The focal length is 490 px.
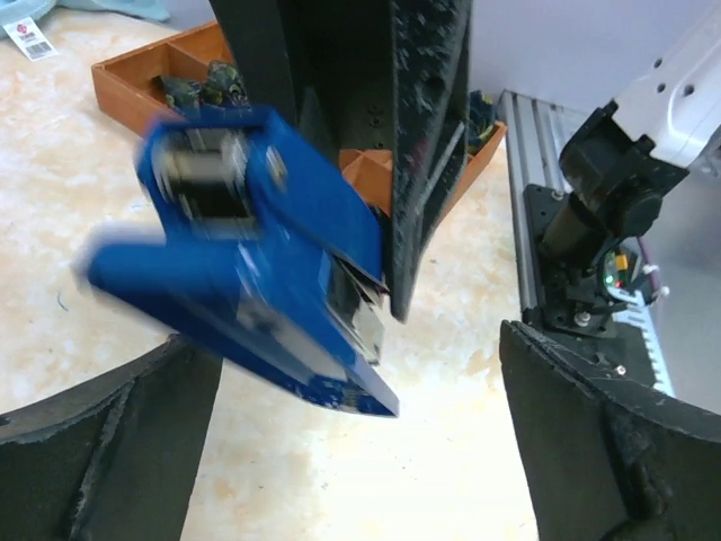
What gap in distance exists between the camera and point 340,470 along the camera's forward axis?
32.0cm

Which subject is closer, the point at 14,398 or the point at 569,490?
the point at 569,490

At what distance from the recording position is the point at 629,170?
1.217ft

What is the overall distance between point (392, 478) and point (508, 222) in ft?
1.00

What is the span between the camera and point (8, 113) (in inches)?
18.07

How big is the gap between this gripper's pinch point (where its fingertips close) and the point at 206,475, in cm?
20.8

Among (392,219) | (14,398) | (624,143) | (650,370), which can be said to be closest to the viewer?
(392,219)

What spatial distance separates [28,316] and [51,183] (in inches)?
5.45

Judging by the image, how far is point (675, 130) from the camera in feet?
1.15

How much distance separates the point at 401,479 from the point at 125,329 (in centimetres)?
22.1

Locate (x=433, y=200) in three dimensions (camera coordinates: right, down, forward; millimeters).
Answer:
(29, -28, 193)

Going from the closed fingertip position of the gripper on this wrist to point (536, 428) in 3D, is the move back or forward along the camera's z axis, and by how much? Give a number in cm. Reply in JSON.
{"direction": "back", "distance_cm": 3.1}

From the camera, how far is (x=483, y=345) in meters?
0.41

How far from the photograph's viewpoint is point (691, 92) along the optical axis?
34.3 centimetres

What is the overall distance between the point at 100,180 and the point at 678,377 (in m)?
0.55

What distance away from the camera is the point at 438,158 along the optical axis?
174mm

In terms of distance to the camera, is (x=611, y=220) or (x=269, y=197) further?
(x=611, y=220)

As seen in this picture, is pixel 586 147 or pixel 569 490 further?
pixel 586 147

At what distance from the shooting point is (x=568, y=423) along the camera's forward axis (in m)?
0.10

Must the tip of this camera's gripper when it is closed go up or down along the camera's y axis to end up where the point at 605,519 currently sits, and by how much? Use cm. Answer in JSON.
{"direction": "down", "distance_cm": 2.5}

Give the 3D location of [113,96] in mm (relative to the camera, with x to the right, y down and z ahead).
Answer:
(-237, -167, 462)

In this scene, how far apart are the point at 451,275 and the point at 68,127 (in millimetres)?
394

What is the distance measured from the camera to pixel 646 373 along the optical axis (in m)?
0.42

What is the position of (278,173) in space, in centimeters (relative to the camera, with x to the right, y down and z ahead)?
(-1.4, -1.6, 8.2)

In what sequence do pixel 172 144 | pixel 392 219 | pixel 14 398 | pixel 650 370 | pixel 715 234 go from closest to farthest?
pixel 172 144 < pixel 392 219 < pixel 14 398 < pixel 650 370 < pixel 715 234

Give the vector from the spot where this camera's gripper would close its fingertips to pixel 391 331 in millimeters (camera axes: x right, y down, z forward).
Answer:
(26, 31, 250)

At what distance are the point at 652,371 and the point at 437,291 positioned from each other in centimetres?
19.8
